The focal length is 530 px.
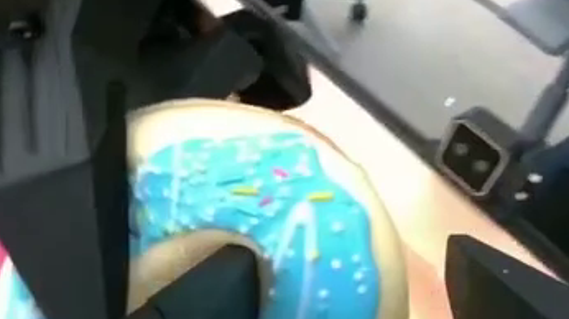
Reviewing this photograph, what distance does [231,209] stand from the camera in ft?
0.314

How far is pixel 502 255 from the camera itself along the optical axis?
0.093 metres

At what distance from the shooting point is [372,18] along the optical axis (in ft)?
6.523

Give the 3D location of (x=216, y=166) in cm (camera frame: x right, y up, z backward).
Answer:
(-1.2, -0.1, -9.8)

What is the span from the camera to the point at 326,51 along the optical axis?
5.938 feet

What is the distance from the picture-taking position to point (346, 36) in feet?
6.203

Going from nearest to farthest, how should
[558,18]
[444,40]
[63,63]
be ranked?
[63,63]
[558,18]
[444,40]

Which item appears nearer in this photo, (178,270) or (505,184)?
(178,270)

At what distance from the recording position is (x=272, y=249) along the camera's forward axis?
0.093 meters

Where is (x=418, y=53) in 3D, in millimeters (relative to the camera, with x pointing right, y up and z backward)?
(479, 378, -1881)

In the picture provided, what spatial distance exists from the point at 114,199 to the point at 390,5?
2105mm

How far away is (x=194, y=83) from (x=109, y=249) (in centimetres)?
4.9

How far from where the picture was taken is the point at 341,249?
93 mm

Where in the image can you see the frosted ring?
(273, 255)

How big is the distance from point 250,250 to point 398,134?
321 millimetres

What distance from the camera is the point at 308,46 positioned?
472 millimetres

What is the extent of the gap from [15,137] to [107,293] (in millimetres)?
32

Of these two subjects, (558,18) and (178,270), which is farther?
(558,18)
